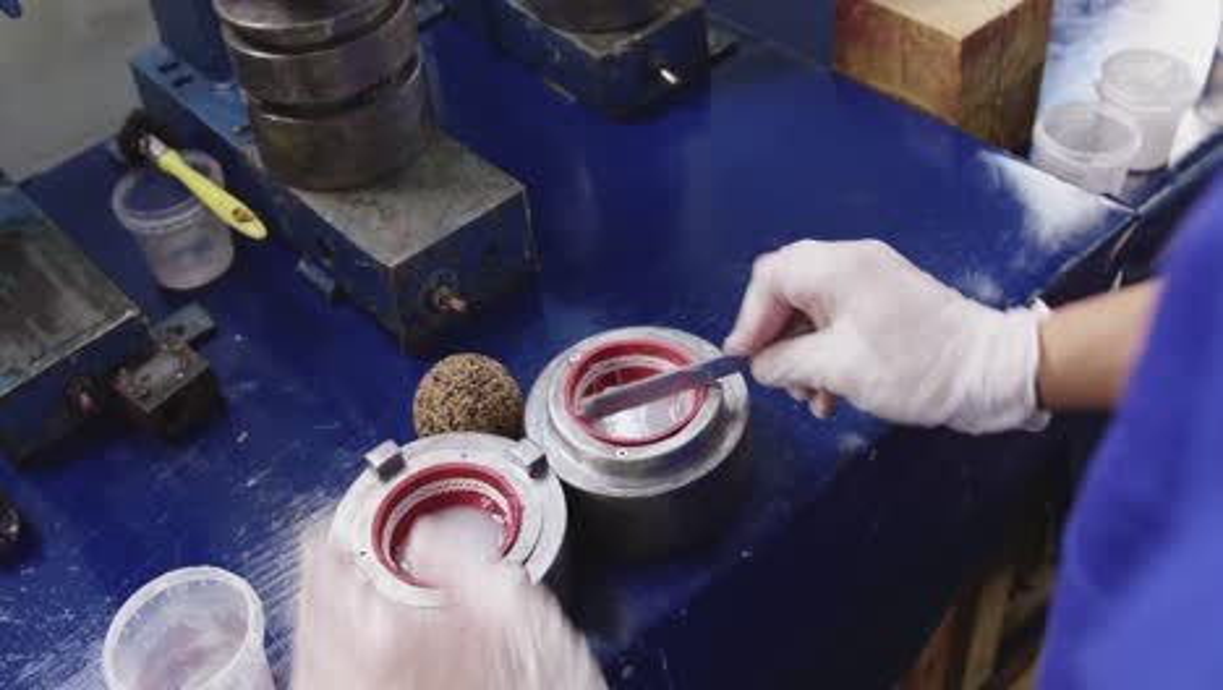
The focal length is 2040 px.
Not the length, the width: how wide is the white latex glove at (887, 341)?
1) 11.9 in
2) 5.1 in
3) 7.8 in
4) 3.4 in
4

Ignore everything else; how wide is the round metal die at (453, 484)?
1) 4.9 in
2) 2.9 in
1

Can the hand, opened 8 in, get around the dark metal block at (375, 226)?
1) Yes
2) No
1

Guess how far the dark metal block at (375, 226) is from the lens.
1) 48.9 in
2) 31.9 in
1

Distance of the white latex glove at (887, 341) relative to the clear plastic container at (173, 226)?
1) 40.2 in
2) 19.0 in
2

What width must the gripper clear to close on the clear plastic container at (173, 226)?
1) 3.4 in
2) 6.8 in
1

From the camera, how far is the yellow handled tool at (173, 165)?
1) 26.7 in
2) 101.3 in
3) 52.0 in
4) 13.7 in
3

